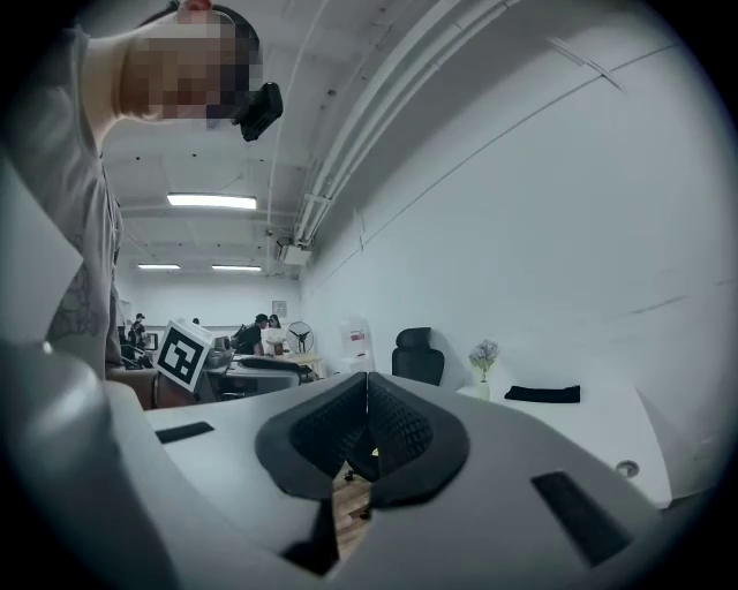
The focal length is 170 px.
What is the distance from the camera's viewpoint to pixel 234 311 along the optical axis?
437.2cm

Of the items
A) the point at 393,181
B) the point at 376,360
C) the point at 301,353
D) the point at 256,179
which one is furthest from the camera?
the point at 301,353

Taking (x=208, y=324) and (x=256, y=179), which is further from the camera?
(x=208, y=324)

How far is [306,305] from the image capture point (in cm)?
461.6

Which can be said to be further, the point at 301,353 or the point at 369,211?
the point at 301,353

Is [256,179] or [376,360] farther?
[256,179]

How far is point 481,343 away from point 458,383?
0.435m

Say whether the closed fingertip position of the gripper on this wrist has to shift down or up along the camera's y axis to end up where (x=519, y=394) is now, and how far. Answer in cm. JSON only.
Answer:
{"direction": "down", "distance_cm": 43.8}

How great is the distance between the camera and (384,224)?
168.1 cm

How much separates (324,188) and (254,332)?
2.365 metres

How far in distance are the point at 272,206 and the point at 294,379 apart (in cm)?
350.7

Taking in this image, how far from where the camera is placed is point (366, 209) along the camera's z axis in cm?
197.5

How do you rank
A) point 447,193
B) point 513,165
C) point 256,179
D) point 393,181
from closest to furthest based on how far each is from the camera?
point 513,165 < point 447,193 < point 393,181 < point 256,179

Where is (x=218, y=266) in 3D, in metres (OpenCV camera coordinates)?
(-3.458, -0.583, 3.255)

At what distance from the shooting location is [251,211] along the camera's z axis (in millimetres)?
2744

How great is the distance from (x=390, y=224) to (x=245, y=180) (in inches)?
99.26

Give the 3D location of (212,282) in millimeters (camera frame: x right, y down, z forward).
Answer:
(-4669, -277, 4181)

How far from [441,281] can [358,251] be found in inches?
49.32

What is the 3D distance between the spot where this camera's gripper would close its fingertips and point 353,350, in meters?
1.820

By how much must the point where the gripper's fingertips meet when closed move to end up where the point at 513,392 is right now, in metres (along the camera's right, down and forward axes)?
(0.714, 0.439, 0.536)

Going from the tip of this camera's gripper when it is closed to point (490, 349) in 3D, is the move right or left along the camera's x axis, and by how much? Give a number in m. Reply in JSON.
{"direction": "right", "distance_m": 0.555}

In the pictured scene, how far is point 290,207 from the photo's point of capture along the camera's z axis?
2.937m

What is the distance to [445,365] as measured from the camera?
107.6cm

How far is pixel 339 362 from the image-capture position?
8.775ft

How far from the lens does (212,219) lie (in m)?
2.583

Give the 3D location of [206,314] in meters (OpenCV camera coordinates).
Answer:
(-4.719, 0.635, 3.979)

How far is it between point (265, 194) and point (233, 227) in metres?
1.182
